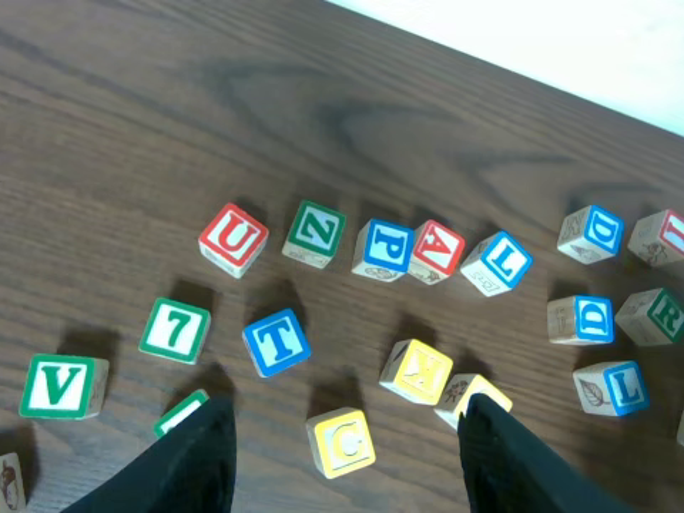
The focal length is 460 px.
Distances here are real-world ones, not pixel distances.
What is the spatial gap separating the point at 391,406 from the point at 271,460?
0.081m

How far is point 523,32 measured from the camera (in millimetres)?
357

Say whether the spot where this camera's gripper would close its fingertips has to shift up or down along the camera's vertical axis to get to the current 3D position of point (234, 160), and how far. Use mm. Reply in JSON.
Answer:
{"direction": "up", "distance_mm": 99}

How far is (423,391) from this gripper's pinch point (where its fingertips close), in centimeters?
19.1

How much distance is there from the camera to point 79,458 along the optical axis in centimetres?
25.1

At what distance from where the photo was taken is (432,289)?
1.067 feet

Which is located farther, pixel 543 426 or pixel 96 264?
pixel 543 426

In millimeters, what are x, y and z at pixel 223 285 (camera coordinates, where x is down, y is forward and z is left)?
(18, 292, 75)

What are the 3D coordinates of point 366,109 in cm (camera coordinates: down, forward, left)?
(-11.2, 35.0, -1.9)

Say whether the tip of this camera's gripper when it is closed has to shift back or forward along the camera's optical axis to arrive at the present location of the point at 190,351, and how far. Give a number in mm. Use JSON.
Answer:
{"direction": "forward", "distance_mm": 154}

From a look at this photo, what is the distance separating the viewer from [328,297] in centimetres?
30.6

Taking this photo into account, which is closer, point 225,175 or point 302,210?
point 302,210

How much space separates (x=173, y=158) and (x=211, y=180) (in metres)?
0.028

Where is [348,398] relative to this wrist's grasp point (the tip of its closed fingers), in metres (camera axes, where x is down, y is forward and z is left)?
(0.056, 0.197, -0.004)

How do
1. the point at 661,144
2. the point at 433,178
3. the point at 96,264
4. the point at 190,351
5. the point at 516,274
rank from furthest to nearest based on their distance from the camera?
the point at 661,144 > the point at 433,178 > the point at 516,274 > the point at 96,264 > the point at 190,351

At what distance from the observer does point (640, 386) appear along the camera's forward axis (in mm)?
310

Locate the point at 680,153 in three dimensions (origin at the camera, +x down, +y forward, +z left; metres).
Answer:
(-0.095, 0.419, -0.311)

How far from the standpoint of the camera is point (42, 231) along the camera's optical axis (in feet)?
0.904

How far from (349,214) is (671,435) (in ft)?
0.958

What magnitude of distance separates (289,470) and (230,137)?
0.718 ft

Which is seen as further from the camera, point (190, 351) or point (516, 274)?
point (516, 274)

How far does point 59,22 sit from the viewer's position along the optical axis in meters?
0.311

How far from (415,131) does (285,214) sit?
123 millimetres

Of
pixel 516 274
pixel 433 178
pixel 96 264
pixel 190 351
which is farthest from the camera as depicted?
pixel 433 178

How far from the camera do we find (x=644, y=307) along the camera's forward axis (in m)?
0.335

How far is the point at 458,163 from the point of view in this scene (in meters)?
0.357

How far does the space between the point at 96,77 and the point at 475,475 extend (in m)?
0.332
